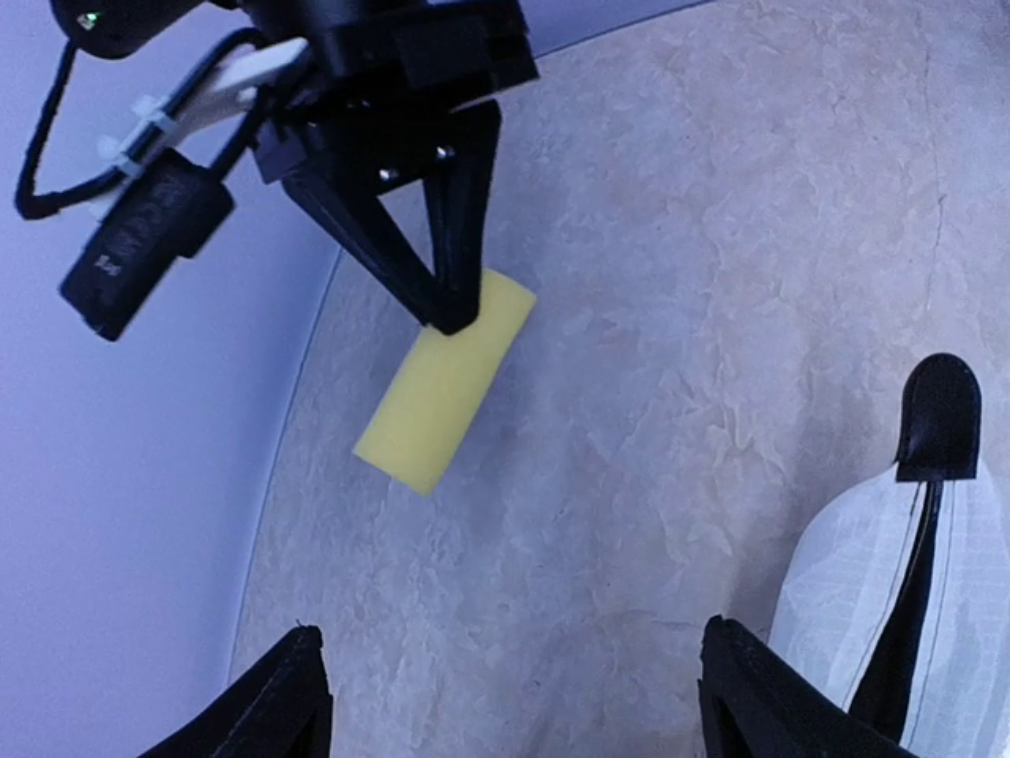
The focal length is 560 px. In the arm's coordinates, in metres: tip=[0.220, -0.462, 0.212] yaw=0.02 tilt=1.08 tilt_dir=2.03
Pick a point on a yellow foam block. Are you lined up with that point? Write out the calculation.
Yellow foam block: at (415, 433)
Spot straight below the gripper: (771, 623)
Gap right in the image ~ -0.077 m
Gap up in the image ~ 0.078 m
Image right, in the arm's axes = (cos(yaw), sin(yaw)) = (cos(0.02), sin(0.02)) = (1.000, 0.020)
Image up, in the arm's axes = (-sin(yaw), cos(yaw)) = (-0.020, 1.000)
Move = gap right * image right + gap up * image up = -0.077 * (1.000, 0.020) + 0.078 * (-0.020, 1.000) = (-0.079, 0.076) m
Target = tip + move = (0.220, -0.462) + (-0.079, 0.076) = (0.141, -0.386) m
Length of the move = sqrt((-0.079)**2 + 0.076**2) = 0.110 m
Lined up (within 0.02 m)? 0.110 >= 0.02, so no
